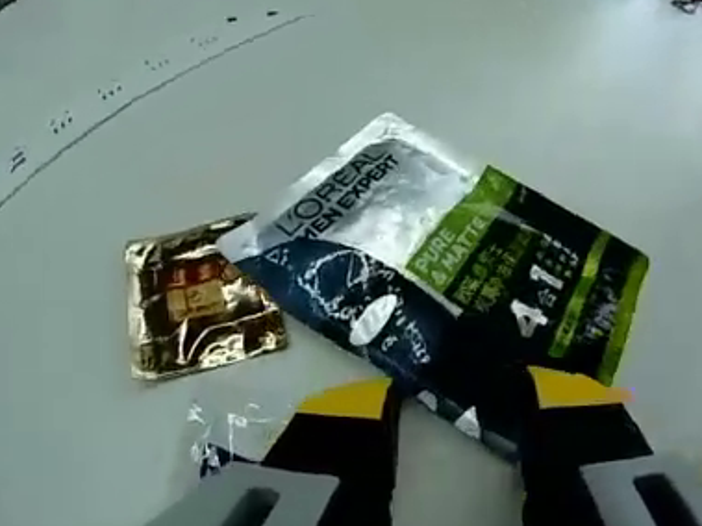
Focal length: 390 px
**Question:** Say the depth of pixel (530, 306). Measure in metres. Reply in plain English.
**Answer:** Pixel (530, 306) lies at roughly 0.142 metres from the camera.

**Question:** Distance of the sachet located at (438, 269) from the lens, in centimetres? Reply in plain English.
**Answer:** Along the camera's viewing axis, the sachet located at (438, 269) is 15.0 centimetres out.

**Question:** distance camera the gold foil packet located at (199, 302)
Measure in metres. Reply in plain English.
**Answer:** The gold foil packet located at (199, 302) has a depth from the camera of 0.144 metres.

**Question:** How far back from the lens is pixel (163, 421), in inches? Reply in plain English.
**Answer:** The depth of pixel (163, 421) is 4.8 inches.

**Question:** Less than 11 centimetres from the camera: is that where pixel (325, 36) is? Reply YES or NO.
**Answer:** NO.

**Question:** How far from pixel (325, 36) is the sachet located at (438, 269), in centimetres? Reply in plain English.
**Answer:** The distance from the sachet located at (438, 269) to pixel (325, 36) is 20.5 centimetres.

